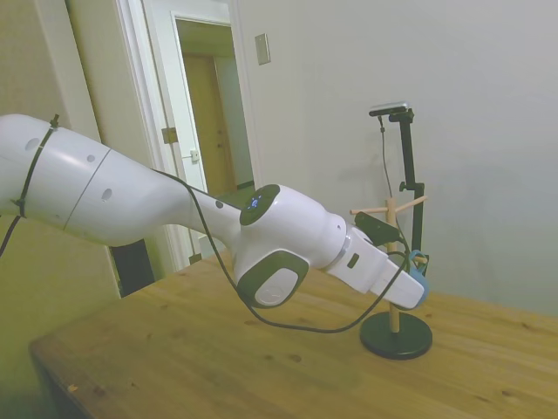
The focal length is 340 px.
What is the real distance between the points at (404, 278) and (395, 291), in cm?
2.3
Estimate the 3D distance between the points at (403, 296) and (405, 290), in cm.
0.9
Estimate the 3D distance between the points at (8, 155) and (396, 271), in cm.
45.4
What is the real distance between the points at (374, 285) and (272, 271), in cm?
14.0
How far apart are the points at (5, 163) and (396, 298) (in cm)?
46.9
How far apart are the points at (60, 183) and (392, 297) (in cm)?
41.5
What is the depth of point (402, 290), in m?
0.459
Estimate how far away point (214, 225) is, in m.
0.536
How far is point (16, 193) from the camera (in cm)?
33.5
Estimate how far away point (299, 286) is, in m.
0.466
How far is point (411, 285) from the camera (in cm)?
46.1
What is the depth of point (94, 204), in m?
0.359
